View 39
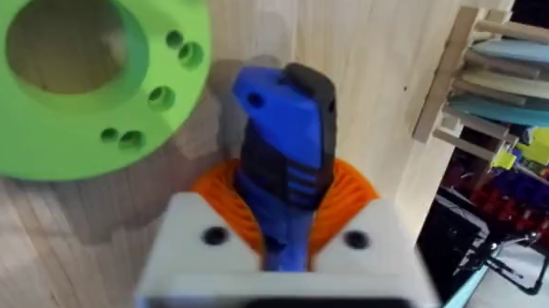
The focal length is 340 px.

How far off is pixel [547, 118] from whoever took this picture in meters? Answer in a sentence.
Pixel [547, 118] appears at a camera distance of 0.263 m.
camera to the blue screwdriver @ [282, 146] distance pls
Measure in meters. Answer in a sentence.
The depth at the blue screwdriver @ [282, 146] is 0.165 m.
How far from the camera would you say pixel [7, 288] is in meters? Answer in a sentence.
The camera is separated from pixel [7, 288] by 0.141 m.
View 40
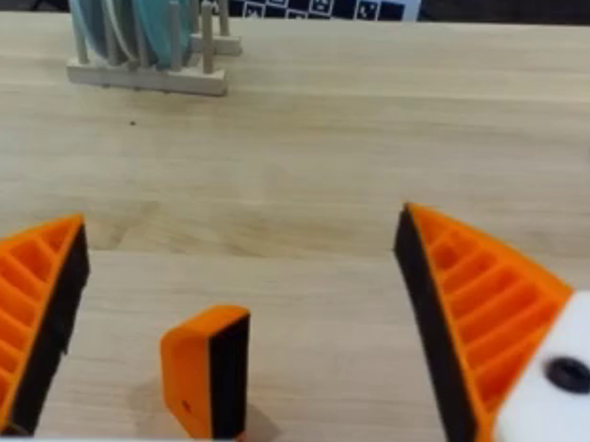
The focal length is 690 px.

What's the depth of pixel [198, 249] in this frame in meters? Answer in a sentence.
As far as I can tell, pixel [198, 249] is 0.405 m from the camera.
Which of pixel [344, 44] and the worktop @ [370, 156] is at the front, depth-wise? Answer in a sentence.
For pixel [344, 44] versus the worktop @ [370, 156], closer to the camera is the worktop @ [370, 156].
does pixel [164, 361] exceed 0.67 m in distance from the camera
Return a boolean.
False
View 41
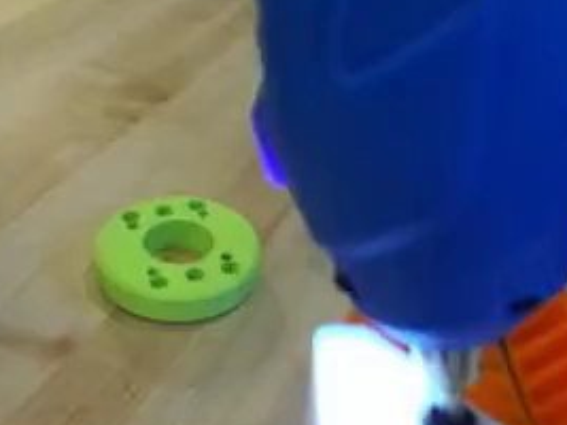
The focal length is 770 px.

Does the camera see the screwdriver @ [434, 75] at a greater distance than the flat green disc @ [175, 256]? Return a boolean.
False
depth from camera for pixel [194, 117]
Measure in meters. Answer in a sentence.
The distance between the lens and pixel [194, 117] is 0.564 m.
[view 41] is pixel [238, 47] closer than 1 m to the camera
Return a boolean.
True
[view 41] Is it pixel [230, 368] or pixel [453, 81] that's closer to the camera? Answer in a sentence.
Comparing how far pixel [230, 368] and pixel [453, 81] are from the camera, the nearer is pixel [453, 81].
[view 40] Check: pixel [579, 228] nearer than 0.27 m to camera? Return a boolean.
False
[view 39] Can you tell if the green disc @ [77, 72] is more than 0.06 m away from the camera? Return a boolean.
True
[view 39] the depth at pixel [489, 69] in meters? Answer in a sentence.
Pixel [489, 69] sits 0.281 m from the camera.
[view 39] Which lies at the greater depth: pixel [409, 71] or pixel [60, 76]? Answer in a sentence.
In terms of distance to the camera, between pixel [409, 71] and pixel [60, 76] the larger belongs to pixel [409, 71].
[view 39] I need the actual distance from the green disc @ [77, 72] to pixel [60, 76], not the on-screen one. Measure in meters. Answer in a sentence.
The vector from the green disc @ [77, 72] to pixel [60, 76] has a length of 0.005 m.
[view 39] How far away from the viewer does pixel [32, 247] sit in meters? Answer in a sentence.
As far as I can tell, pixel [32, 247] is 0.139 m from the camera.
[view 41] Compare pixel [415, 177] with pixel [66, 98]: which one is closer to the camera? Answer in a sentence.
Comparing how far pixel [415, 177] and pixel [66, 98] are from the camera, the nearer is pixel [415, 177].
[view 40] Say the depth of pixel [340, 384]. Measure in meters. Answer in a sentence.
The camera sees pixel [340, 384] at a depth of 0.344 m.
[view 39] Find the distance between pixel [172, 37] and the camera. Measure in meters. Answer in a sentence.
The estimated depth of pixel [172, 37] from the camera is 0.118 m.
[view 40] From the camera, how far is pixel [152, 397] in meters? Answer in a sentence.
The estimated depth of pixel [152, 397] from the camera is 0.330 m.
